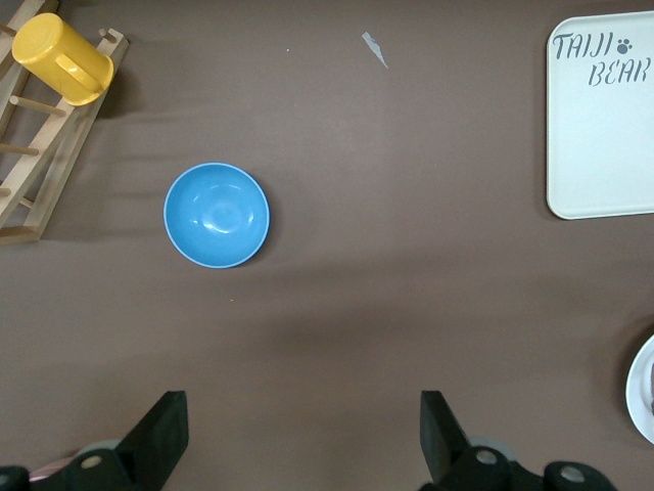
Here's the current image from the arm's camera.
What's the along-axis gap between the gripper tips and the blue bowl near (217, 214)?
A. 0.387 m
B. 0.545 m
A
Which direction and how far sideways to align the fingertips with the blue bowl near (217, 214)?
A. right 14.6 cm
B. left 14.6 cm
B
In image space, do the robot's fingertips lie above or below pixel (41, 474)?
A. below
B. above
B
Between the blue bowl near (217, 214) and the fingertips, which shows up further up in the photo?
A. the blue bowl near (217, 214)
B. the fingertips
A
